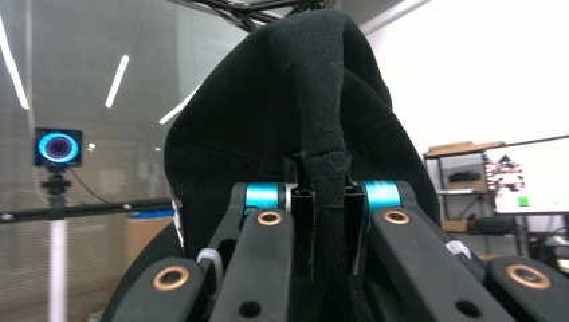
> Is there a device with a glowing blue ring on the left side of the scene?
Yes, a device with a glowing blue ring is visible on the left.
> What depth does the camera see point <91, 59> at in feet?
8.4
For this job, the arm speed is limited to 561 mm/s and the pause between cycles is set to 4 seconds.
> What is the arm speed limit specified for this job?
561 mm/s
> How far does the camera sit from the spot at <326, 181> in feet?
0.3
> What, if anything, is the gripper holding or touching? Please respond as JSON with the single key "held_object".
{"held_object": "black fabric item"}
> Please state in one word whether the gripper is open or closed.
Closed
